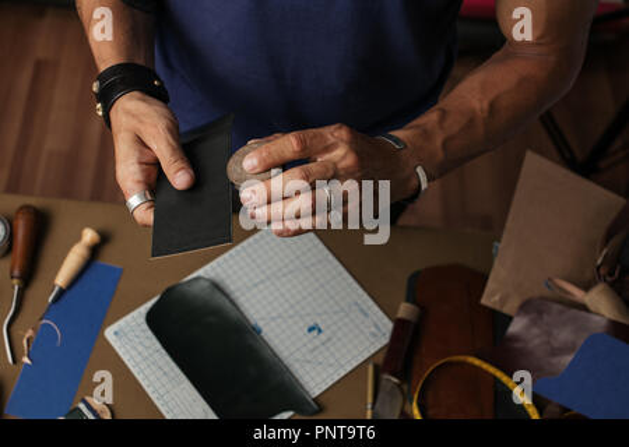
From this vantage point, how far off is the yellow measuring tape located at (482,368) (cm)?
86.1
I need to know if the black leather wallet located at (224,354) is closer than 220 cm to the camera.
yes
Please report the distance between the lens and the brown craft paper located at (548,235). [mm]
896
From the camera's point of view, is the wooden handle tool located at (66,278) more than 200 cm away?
no
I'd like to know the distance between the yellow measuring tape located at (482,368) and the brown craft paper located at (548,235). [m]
0.184
